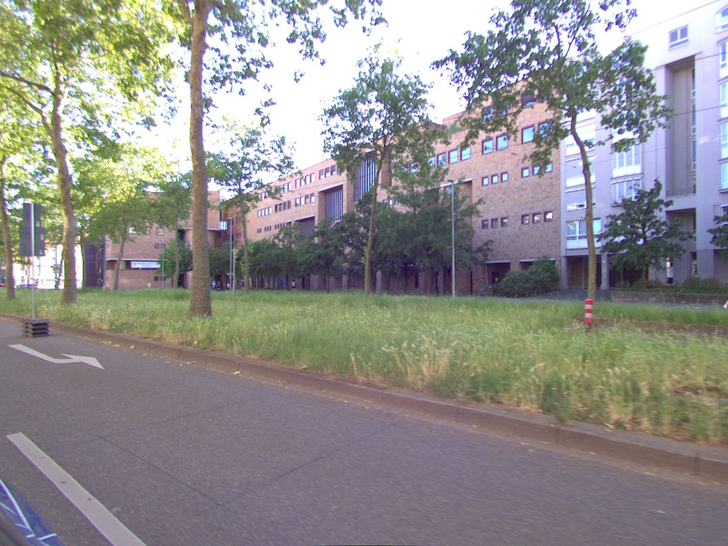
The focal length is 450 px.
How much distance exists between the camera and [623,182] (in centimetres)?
3561

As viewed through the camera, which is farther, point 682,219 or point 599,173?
point 599,173

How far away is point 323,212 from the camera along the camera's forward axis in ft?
248

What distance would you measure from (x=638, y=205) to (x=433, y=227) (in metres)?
16.0

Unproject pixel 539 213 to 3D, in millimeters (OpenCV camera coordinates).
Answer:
(16327, -5378, 41814)

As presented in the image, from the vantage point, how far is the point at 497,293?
1689 inches

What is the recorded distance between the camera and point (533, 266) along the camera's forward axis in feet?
139

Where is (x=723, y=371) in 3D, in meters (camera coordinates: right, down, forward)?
(4.13, 1.10, 5.16)

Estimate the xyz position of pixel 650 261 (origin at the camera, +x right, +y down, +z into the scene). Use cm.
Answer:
(1809, -72, 2837)

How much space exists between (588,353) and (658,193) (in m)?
28.1

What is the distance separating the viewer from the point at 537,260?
4206 centimetres

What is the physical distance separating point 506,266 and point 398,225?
1429cm

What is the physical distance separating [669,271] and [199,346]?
37.4m

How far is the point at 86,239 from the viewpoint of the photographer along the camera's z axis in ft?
171

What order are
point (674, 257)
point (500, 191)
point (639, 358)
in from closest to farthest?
1. point (639, 358)
2. point (674, 257)
3. point (500, 191)

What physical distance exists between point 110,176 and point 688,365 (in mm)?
50473

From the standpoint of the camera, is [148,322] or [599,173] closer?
[148,322]

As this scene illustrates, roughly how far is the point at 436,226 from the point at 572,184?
1414cm

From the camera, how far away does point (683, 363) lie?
5.68 meters

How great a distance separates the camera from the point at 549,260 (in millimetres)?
40950

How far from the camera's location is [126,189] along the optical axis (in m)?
46.9

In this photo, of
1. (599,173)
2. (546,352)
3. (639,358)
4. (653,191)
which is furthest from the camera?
(599,173)
